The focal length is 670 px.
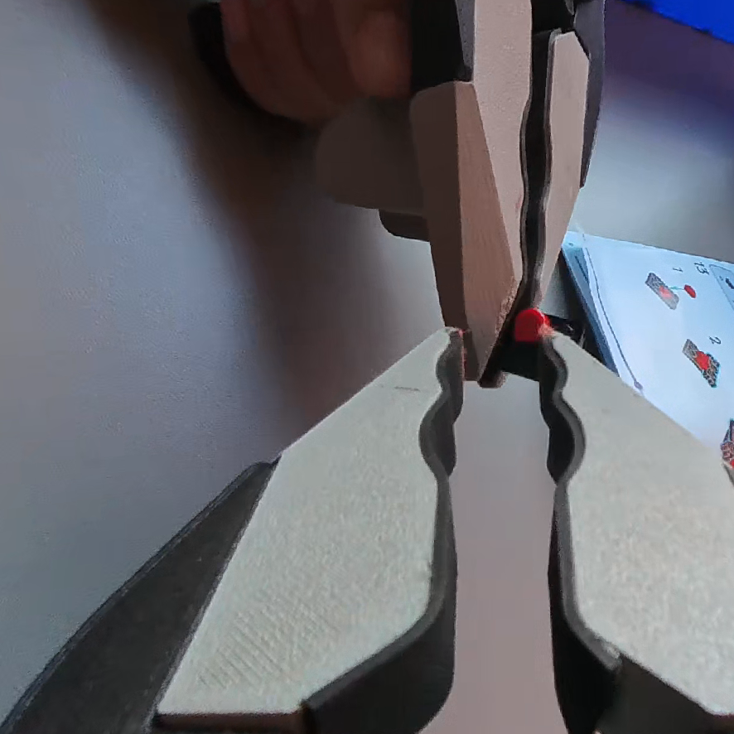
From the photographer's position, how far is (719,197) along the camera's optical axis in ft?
1.012

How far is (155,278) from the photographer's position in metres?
0.210

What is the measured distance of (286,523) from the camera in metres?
0.088

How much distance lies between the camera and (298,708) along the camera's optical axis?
0.065 meters

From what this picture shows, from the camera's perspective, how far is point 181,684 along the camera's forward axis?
0.070 m

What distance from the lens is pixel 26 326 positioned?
194mm

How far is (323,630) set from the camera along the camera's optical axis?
73mm

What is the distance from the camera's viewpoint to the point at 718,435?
0.213 meters

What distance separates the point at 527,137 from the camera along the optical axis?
17.0 centimetres

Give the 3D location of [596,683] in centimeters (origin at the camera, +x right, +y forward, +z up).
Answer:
(2.4, 6.6, -3.4)

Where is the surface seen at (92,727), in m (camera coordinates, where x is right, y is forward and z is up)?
(-0.024, 0.067, -0.034)

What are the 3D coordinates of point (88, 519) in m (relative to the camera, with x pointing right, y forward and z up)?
(-0.064, 0.177, -0.038)
